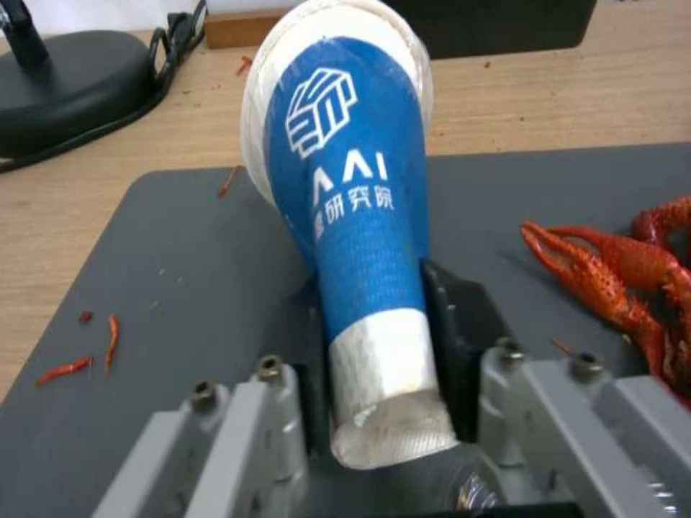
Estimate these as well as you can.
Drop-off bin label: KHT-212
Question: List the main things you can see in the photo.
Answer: A blue and white paper cup held by a gripper, a dark grey mat, red crayfish pieces, small red pepper-like bits, a wooden table, and a black round base with a cable.

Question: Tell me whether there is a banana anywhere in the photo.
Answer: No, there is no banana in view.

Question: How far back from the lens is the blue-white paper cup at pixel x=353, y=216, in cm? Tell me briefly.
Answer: Approximately 10.8 centimeters.

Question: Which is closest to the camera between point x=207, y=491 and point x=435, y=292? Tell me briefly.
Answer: That's point x=207, y=491.

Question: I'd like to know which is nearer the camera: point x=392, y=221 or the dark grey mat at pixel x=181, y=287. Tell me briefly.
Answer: Looks like point x=392, y=221.

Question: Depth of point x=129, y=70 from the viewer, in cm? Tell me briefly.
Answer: The camera is 30.7 centimeters from point x=129, y=70.

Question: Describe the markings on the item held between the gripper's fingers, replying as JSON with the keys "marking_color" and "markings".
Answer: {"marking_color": "white", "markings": ["line-drawn logo", "Latin letters", "Chinese characters"]}

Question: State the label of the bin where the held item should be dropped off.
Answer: KHT-212

